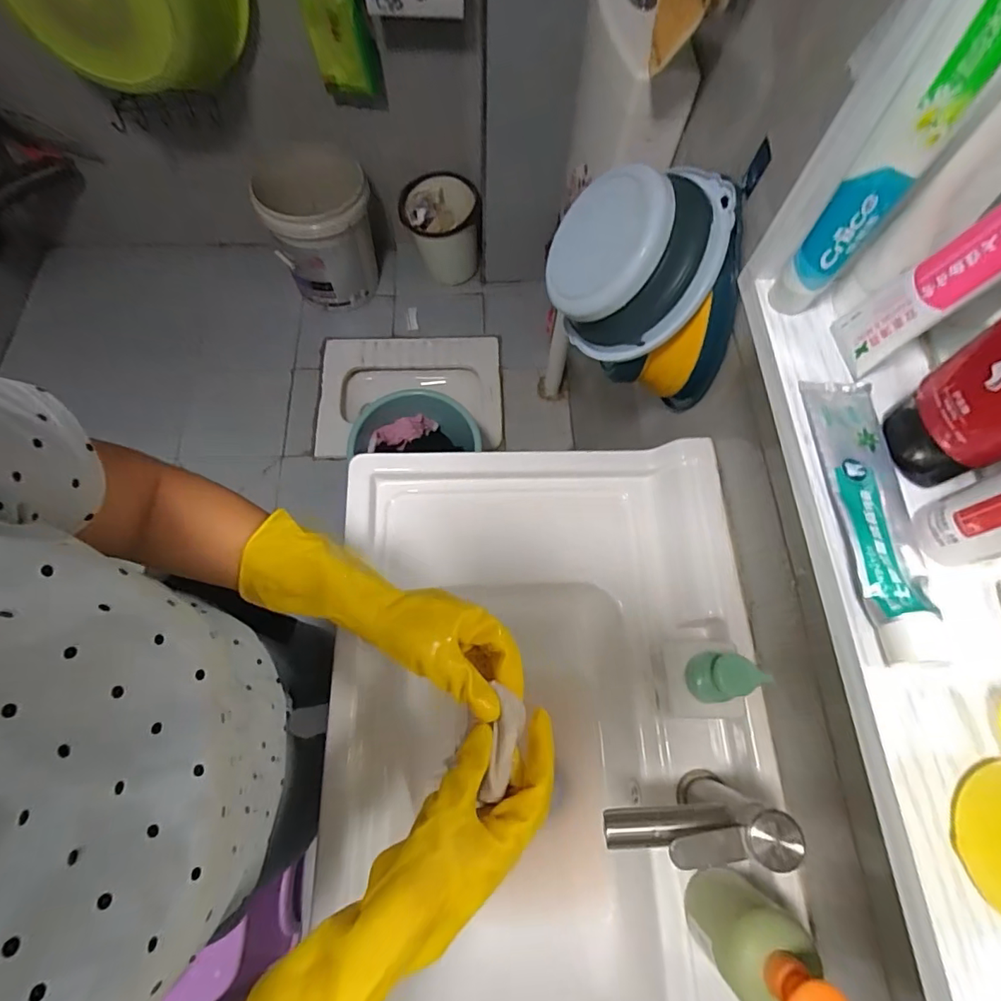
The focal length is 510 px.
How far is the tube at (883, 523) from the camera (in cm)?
27.6
